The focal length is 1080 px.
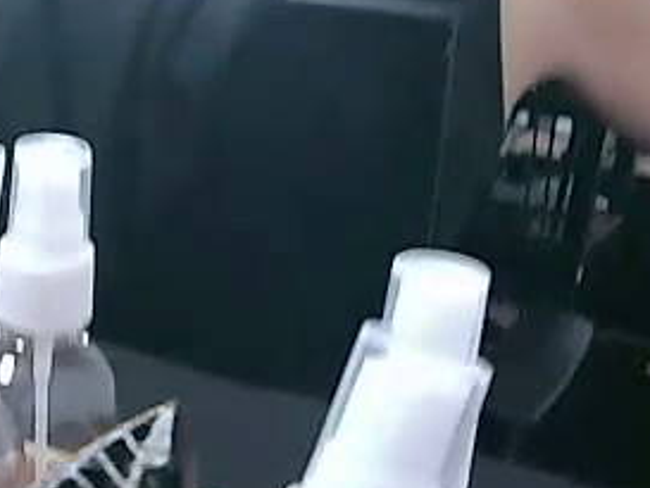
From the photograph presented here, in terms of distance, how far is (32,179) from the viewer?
9.37 inches

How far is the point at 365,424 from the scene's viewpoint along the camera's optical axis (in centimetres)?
14.0

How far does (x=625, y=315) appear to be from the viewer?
166.3 centimetres

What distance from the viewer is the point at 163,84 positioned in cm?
65.8

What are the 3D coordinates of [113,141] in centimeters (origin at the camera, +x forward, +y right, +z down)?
(66.0, -13.0, -6.3)

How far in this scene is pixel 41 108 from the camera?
64.7 cm

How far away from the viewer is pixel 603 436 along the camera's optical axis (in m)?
1.689

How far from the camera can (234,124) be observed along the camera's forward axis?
670 millimetres

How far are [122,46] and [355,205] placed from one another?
18.0 cm

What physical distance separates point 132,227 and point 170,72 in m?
0.103

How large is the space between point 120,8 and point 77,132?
0.261 ft

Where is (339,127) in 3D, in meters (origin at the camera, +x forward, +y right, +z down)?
(0.682, 0.009, -0.074)

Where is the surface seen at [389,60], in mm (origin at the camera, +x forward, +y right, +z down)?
(669, 40, -114)

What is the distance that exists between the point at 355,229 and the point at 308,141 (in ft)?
0.228

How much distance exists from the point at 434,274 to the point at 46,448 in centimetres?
11.5

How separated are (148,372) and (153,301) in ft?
0.735

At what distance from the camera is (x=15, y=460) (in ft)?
0.765

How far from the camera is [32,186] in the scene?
0.238 m
